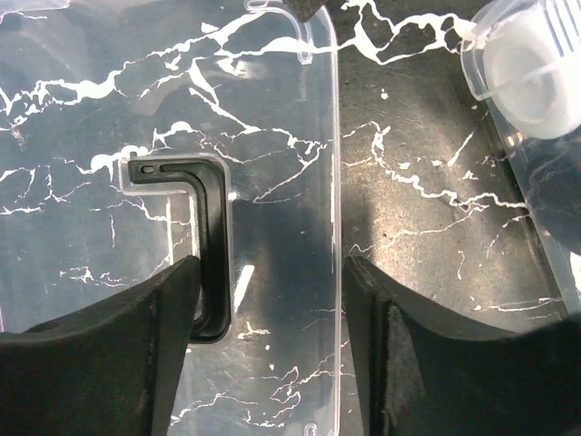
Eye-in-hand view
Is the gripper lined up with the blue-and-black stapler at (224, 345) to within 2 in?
There isn't a blue-and-black stapler in this view.
